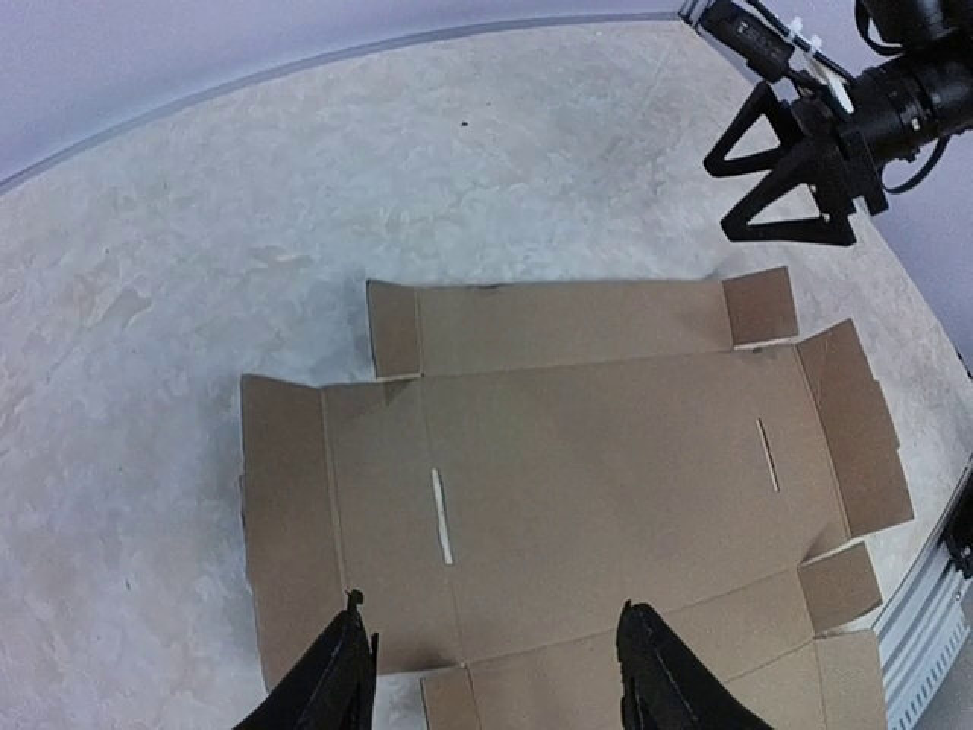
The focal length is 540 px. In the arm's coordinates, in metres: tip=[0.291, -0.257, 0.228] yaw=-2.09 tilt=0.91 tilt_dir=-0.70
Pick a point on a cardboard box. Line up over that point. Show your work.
Cardboard box: pixel (563, 452)
Spot straight below the gripper: (411, 610)
Offset right in the image ≈ 0.096 m
Offset up in the image ≈ 0.100 m
Image right, in the arm's axes = (cos(yaw), sin(yaw)) = (cos(-2.09), sin(-2.09)) = (-0.496, -0.868)
Image up, in the arm's axes = (-sin(yaw), cos(yaw)) = (0.868, -0.496)
Move = offset right × image right + offset up × image up = 0.096 × (-0.496, -0.868) + 0.100 × (0.868, -0.496) = (0.039, -0.133) m
Goal = tip + move = (0.291, -0.257) + (0.039, -0.133) = (0.330, -0.390) m
Distance to move = √(0.039² + (-0.133)²) = 0.139 m
Lined up before moving (within 0.02 m)? 0.139 ≥ 0.02, so no
